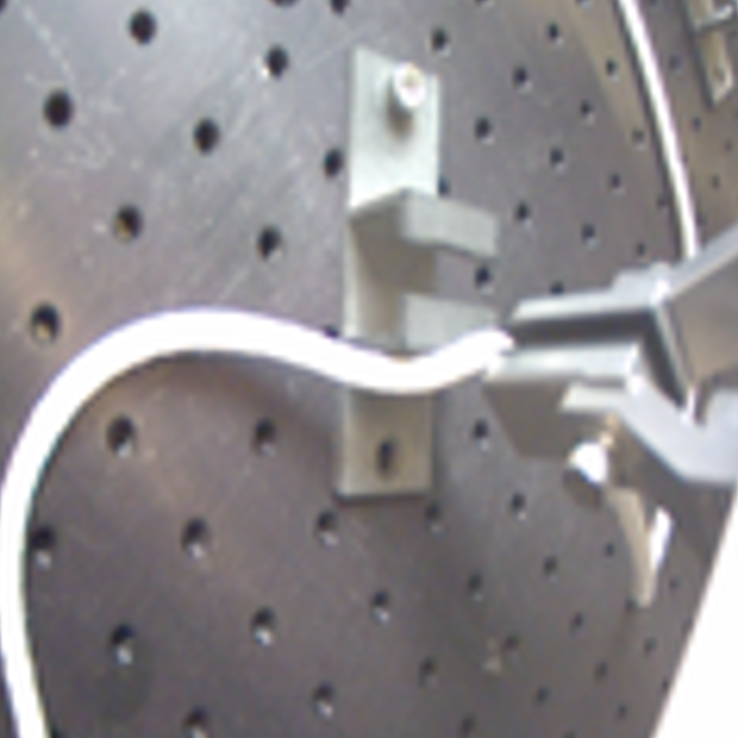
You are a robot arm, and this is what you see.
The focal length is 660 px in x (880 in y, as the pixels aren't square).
ok so point (x=647, y=153) and the slotted metal fixture at (x=397, y=265), which one is further away from the camera in this shot
(a) the slotted metal fixture at (x=397, y=265) (b) point (x=647, y=153)
b

What's the distance to point (x=522, y=128) from the camera position?
(a) 20.1 centimetres (b) 11.6 centimetres
a

How far away does point (x=459, y=390) sit from the point where this was shot?
(a) 18.6 centimetres (b) 11.0 centimetres (c) 6.5 centimetres
a

Determine the distance from the slotted metal fixture at (x=397, y=265) to point (x=215, y=109).
(a) 5.5 centimetres (b) 3.9 centimetres
a

How far is point (x=666, y=40) from where the picture was taken?
(a) 55.7 centimetres (b) 25.6 centimetres
b

